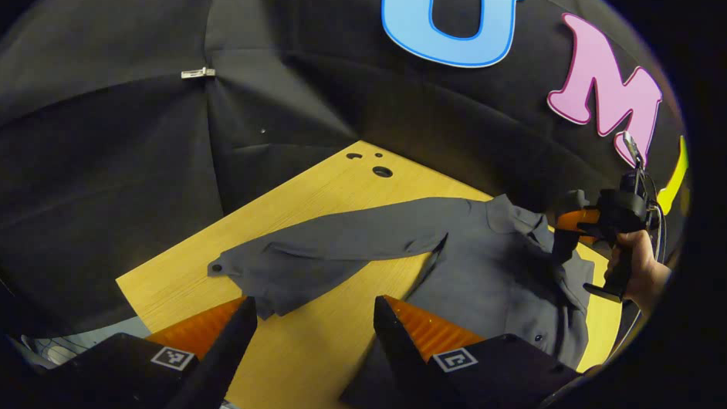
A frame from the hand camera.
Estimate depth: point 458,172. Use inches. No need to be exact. 26 inches.
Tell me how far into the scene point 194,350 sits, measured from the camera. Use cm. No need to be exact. 7 centimetres.
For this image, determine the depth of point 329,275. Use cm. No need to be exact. 34 centimetres.
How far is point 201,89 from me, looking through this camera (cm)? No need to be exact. 50 centimetres.
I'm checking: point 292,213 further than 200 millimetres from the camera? Yes.
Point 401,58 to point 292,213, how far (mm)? 465 millimetres.
